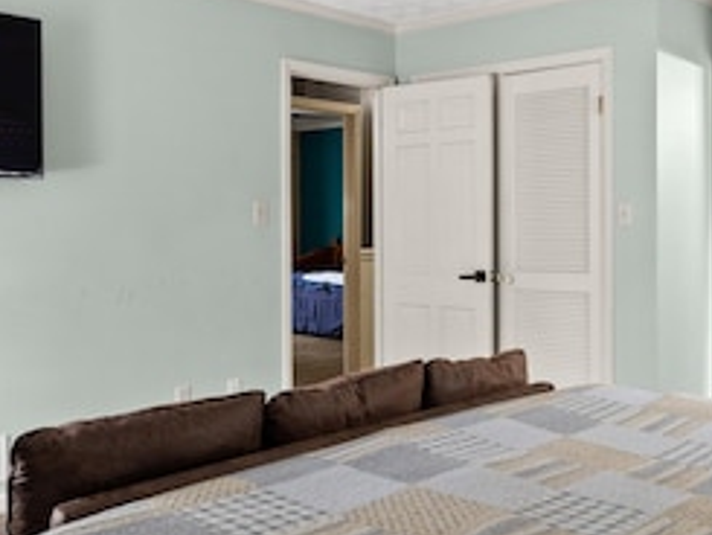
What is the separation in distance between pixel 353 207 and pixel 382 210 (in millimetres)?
564

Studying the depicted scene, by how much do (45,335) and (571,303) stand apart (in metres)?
2.60

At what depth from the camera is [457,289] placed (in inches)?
192

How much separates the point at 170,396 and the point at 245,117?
147cm

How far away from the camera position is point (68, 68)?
12.4 feet

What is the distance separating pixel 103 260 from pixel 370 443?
2335 millimetres

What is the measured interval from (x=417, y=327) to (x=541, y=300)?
2.67ft

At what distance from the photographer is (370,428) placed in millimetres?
2113

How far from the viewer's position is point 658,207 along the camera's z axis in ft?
13.7

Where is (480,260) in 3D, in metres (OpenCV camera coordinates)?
(0.71, -0.05, 4.77)

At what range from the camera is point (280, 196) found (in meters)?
4.64

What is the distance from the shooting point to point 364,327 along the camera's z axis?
631cm

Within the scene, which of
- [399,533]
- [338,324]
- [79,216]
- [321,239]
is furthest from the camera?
[321,239]

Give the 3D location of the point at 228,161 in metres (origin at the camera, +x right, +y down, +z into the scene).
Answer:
(-0.65, -0.55, 4.39)

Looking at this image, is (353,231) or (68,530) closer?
(68,530)

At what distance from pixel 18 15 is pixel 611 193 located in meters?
2.90

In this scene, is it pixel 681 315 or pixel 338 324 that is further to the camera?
pixel 338 324

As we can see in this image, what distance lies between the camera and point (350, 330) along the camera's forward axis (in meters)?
6.25

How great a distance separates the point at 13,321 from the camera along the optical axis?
12.0 feet

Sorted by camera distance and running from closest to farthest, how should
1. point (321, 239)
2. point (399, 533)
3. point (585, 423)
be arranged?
point (399, 533)
point (585, 423)
point (321, 239)

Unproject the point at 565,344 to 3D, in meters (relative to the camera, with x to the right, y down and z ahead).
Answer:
(1.12, 0.40, 4.53)

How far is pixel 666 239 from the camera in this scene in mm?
4233

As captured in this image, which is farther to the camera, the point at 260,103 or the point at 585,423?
the point at 260,103
